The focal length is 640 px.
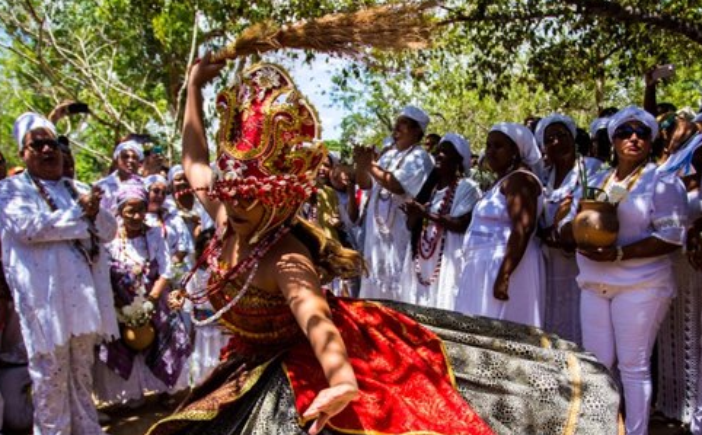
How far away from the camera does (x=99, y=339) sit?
5.33m

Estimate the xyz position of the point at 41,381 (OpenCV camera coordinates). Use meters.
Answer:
(-2.30, 1.25, 5.00)

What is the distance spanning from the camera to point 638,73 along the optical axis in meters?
7.08

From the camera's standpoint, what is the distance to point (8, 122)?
1136 inches

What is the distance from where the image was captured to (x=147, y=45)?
22.1 m

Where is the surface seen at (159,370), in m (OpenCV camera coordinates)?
(-1.82, 1.49, 6.28)

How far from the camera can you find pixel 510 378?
9.65 feet

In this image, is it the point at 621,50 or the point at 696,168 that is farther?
the point at 621,50

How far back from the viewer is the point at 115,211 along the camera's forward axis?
20.9 ft

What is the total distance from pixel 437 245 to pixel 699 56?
21.3 feet

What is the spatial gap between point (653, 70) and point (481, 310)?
2278 millimetres

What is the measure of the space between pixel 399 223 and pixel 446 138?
1.21 metres

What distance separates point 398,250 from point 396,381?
14.4 feet

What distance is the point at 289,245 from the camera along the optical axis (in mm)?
2681

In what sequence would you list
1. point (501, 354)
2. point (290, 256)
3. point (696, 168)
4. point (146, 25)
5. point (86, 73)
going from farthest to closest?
point (146, 25) > point (86, 73) > point (696, 168) > point (501, 354) > point (290, 256)

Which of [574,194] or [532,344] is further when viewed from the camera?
[574,194]

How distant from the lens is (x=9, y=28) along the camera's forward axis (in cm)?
1002

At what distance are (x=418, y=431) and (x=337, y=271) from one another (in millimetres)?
821

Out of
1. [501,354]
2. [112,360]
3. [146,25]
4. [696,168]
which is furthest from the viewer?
[146,25]

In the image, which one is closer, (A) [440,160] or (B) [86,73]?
(A) [440,160]

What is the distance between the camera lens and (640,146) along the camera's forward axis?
4193 mm

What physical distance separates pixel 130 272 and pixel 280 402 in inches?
154

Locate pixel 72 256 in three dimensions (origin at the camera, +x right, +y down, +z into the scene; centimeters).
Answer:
(-210, 32, 515)
